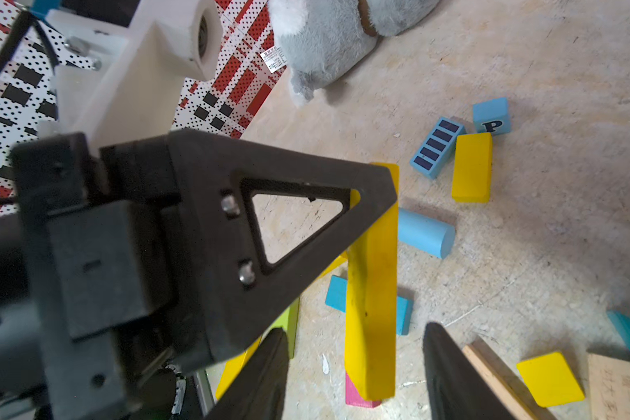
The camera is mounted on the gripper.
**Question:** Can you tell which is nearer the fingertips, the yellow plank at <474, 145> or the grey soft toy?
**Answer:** the yellow plank

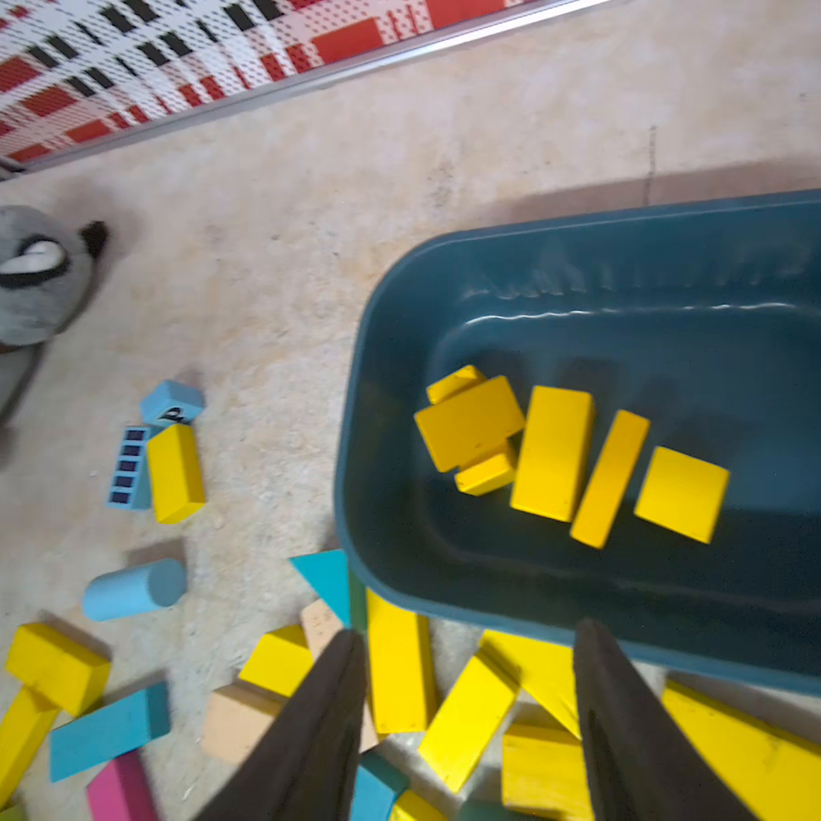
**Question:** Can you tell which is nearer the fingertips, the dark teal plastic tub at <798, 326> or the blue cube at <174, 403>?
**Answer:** the dark teal plastic tub

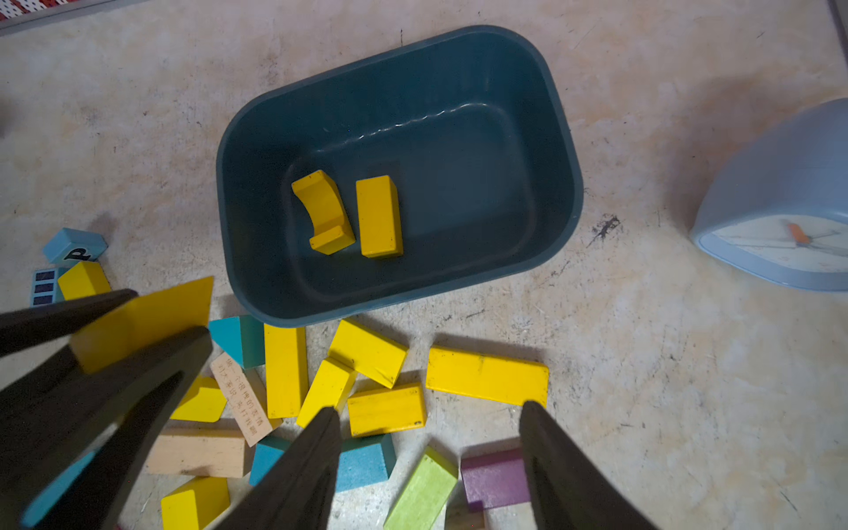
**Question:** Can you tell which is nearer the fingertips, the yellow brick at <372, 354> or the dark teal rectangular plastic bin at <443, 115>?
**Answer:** the yellow brick

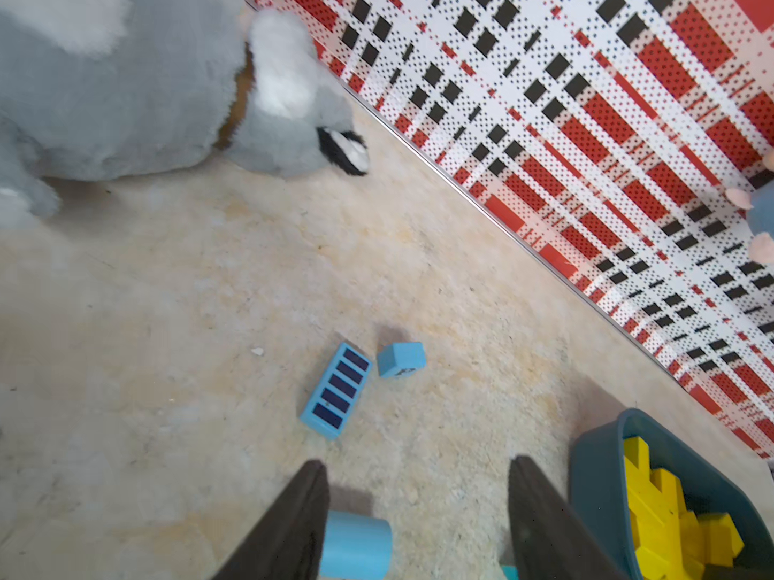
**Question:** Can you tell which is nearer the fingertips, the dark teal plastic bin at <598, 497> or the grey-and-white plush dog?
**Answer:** the grey-and-white plush dog

